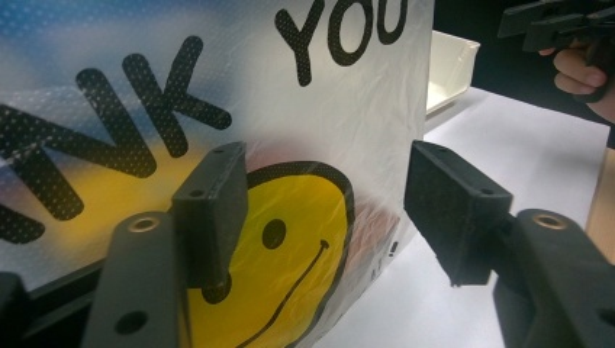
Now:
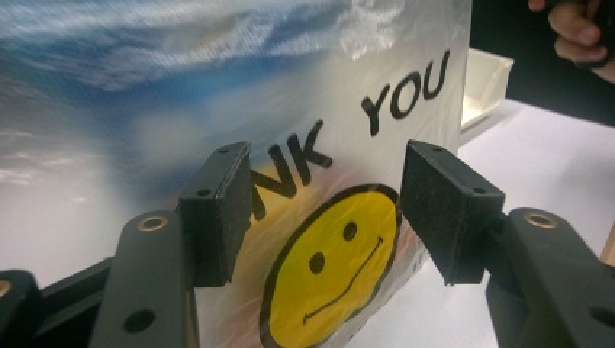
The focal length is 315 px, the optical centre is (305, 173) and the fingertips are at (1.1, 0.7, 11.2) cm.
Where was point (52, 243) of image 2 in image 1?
out of view
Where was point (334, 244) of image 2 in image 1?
[247, 254]
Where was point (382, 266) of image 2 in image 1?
[327, 280]
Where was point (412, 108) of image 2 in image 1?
[362, 49]
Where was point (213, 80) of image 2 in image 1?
out of view
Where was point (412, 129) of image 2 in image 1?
[365, 84]
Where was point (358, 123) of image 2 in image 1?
[275, 60]
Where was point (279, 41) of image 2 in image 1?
out of view
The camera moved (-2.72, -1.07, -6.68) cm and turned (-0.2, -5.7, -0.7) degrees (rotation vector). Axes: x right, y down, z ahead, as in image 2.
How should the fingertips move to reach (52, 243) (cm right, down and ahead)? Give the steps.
Match in image 1: out of view, so can't triangulate
Depth by eye: about 8.9 cm
Right of the camera = (x - centre x) * depth / focal length = (52 - 305) * 8.9 / 315 = -7.1 cm
Down from the camera = (y - centre y) * depth / focal length = (243 - 173) * 8.9 / 315 = 2.0 cm
From the fingertips = (right, down, depth) - fingertips = (-7.1, 2.0, 8.9) - (1.1, 0.7, 11.2) = (-8.2, 1.3, -2.3) cm
Would the fingertips close on that exact spot? no
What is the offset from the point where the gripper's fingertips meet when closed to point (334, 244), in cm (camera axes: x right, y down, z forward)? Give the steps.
Match in image 1: (247, 254)
Lens distortion: small
With the camera's turn undone = (247, 254) rotated by (0.2, 5.7, 0.7) degrees = (278, 251)
Parallax in x = 278 - 334 = -56 px
Pixels from centre = 278 - 305 = -27 px
Depth = (focal length * move right - pixels from centre * move ahead) / parallax = (315 * (-2.72) - (-27) * (-6.68)) / (-56) = (-856.8 - 180.36) / (-56) = -1037.16 / (-56) = 18.5 cm
Right of the camera = (x - centre x) * depth / focal length = (334 - 305) * 18.5 / 315 = 1.7 cm
Down from the camera = (y - centre y) * depth / focal length = (244 - 173) * 18.5 / 315 = 4.2 cm
From the fingertips = (right, down, depth) - fingertips = (1.7, 4.2, 18.5) - (1.1, 0.7, 11.2) = (0.6, 3.5, 7.3) cm
Would the fingertips close on that exact spot? no
